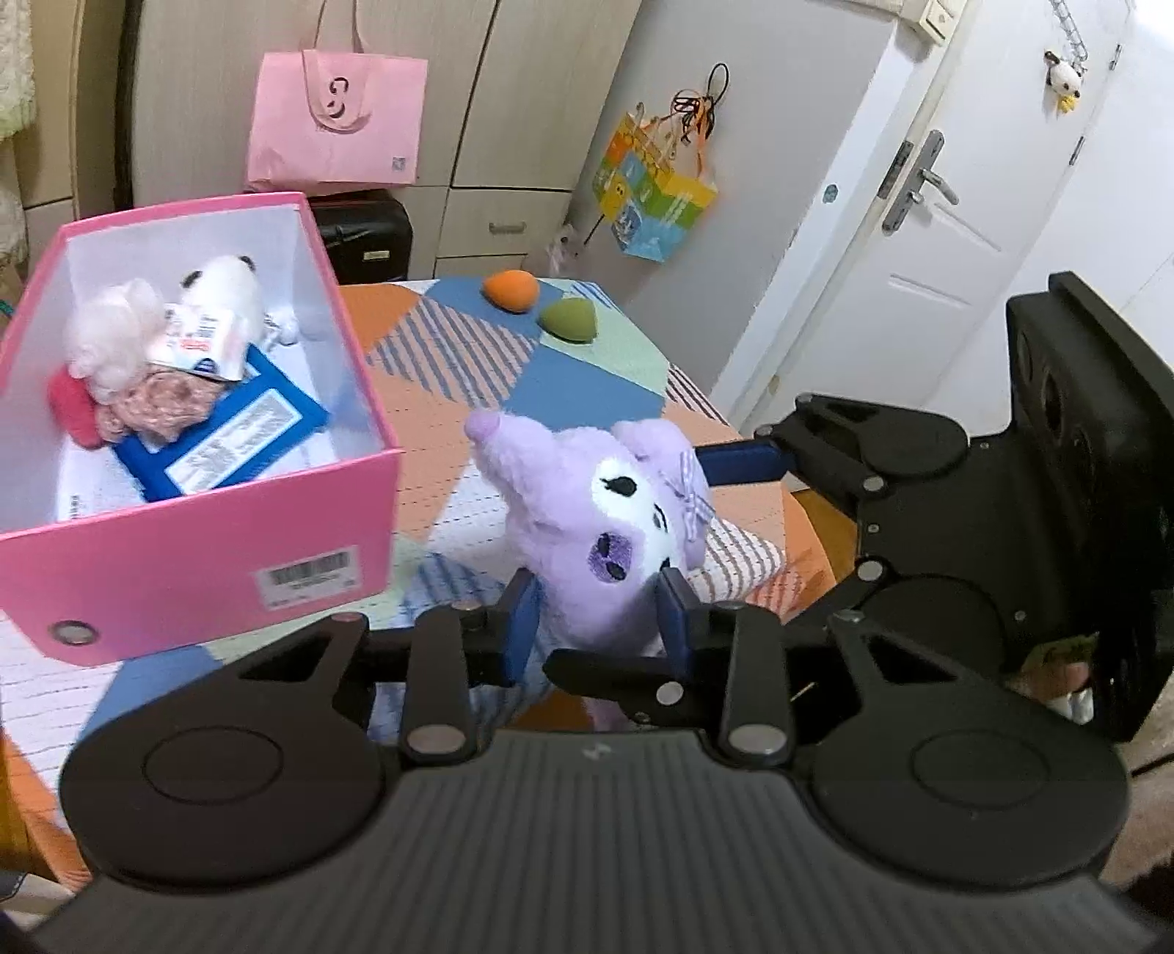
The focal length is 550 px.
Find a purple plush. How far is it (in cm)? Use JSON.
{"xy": [605, 508], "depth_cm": 16.2}
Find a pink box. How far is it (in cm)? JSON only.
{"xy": [152, 577], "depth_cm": 16.2}
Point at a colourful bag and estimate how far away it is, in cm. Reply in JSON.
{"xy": [650, 203], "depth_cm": 93.2}
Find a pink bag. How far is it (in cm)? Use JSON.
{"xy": [336, 120], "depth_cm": 74.8}
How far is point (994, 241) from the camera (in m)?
1.016
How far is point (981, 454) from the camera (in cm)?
15.3
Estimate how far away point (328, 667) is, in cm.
7.4
